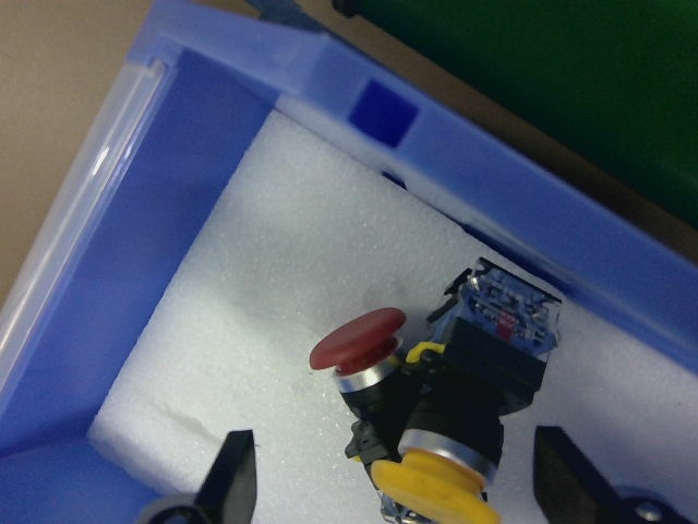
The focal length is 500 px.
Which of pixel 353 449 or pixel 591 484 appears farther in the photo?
pixel 353 449

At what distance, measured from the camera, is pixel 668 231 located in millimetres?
188

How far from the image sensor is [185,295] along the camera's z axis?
0.694ft

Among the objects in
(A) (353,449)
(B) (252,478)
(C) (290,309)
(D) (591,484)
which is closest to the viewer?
(D) (591,484)

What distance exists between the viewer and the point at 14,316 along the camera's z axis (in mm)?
183

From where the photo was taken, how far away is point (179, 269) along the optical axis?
8.33 inches

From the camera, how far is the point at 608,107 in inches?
5.62

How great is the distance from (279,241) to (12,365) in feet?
0.351

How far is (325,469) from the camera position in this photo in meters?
0.208

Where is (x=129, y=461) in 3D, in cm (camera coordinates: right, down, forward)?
(-9.9, 8.8, 22.2)

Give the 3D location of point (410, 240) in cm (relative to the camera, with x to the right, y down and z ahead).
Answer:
(2.2, -0.8, 19.5)

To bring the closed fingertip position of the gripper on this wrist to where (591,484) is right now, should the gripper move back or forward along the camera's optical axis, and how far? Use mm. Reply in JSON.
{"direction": "back", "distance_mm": 46}

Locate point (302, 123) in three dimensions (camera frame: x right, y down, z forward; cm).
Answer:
(-1.9, -5.1, 18.8)

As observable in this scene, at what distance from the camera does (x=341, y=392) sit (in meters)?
0.177

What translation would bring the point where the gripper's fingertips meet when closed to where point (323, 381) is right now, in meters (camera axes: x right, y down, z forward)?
(-0.024, -0.010, 0.045)

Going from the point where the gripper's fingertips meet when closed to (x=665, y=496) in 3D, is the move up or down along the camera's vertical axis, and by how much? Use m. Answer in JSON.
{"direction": "down", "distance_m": 0.031}

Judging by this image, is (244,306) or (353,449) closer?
(353,449)

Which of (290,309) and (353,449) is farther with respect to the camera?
(290,309)

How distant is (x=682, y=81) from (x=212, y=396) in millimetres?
199

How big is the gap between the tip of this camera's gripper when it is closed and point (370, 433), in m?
0.021

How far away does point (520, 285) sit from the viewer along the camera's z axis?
0.170 metres

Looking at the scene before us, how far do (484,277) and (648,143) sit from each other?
0.201 feet

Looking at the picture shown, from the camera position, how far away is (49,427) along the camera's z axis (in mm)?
208

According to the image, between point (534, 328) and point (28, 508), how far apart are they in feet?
0.640

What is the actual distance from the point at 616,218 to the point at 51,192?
9.49 inches

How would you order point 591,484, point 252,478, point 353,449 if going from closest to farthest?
point 591,484
point 252,478
point 353,449

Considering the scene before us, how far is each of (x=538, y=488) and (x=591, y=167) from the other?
115 millimetres
